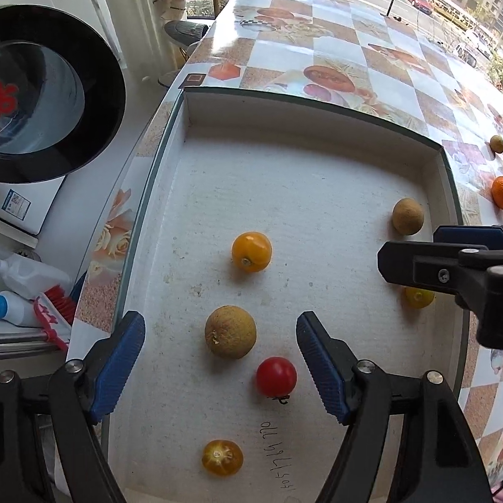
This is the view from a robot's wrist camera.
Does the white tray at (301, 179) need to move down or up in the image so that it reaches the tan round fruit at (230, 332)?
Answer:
Down
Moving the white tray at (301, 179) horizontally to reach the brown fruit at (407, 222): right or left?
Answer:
Right
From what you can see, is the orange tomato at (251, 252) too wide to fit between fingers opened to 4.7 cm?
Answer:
No
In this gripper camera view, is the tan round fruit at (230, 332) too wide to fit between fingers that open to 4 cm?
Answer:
No
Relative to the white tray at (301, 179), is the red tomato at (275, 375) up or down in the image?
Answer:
Down
